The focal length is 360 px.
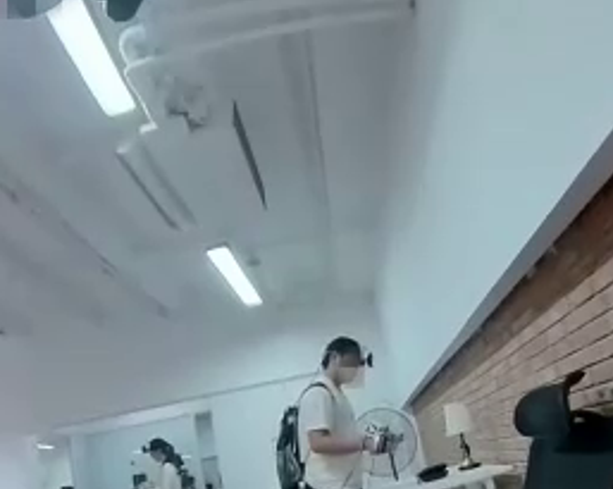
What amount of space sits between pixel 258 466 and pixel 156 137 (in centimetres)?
394.2

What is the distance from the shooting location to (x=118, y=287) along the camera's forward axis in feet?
15.853

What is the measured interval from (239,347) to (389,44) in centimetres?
420.5

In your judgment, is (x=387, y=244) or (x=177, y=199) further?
(x=387, y=244)

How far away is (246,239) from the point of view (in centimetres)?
394.8

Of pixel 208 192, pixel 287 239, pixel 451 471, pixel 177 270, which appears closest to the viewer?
pixel 451 471

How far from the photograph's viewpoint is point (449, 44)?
132.4 centimetres

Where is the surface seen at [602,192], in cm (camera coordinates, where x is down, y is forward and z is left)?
(-19.0, 74.6, -71.7)

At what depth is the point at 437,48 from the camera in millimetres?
1454

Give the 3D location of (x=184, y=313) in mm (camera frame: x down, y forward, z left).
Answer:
(964, 5551, 1861)

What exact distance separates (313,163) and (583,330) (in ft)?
8.581

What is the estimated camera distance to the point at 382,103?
2577mm

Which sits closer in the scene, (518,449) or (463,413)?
(518,449)

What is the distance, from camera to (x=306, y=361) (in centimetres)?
486.3

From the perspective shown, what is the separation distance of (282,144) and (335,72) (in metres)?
0.760

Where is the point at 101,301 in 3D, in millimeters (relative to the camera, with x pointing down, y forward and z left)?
(637, 5064, 2909)

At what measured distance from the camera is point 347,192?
11.010ft

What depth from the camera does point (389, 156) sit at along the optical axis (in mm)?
2648

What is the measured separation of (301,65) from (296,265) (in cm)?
246.4

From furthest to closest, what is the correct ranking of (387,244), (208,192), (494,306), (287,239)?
(287,239), (387,244), (208,192), (494,306)

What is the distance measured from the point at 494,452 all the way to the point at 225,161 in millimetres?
2412

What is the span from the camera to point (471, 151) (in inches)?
49.47
